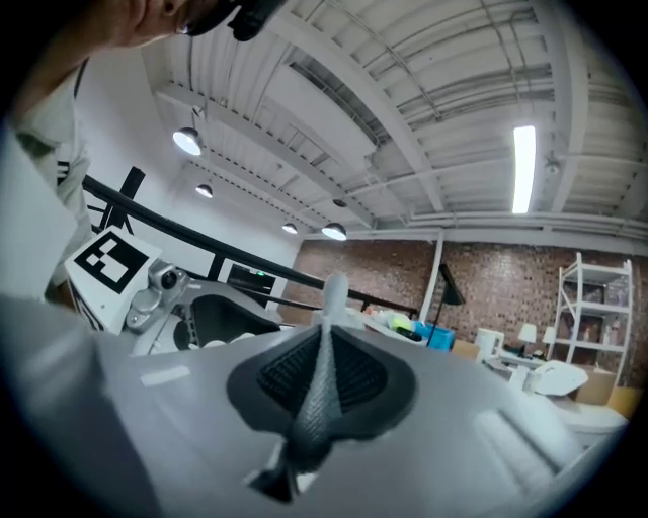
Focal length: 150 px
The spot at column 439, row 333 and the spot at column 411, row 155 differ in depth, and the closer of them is the spot at column 439, row 333.
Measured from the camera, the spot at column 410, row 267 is 2.80 m away.
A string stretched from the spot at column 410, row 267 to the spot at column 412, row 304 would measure 0.72 m.
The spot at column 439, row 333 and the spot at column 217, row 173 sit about 5.90 m from each other.
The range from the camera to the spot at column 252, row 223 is 4.80 m.
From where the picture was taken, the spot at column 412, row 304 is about 2.49 m away.
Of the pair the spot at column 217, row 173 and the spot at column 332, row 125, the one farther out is the spot at column 217, row 173.
